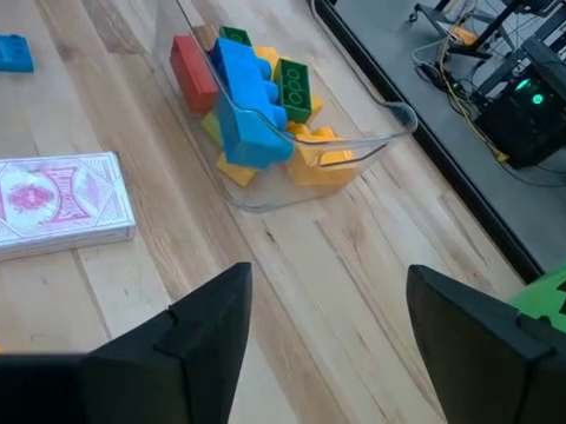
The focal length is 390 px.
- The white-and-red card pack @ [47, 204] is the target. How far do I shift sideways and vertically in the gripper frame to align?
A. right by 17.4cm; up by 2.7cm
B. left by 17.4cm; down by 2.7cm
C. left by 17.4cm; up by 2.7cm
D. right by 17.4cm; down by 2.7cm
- B.
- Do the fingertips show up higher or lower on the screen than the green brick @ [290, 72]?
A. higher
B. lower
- B.
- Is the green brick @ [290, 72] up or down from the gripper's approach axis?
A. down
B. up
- B.
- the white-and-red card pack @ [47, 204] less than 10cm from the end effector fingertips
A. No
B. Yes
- A.
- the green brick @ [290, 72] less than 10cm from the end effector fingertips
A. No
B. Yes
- A.
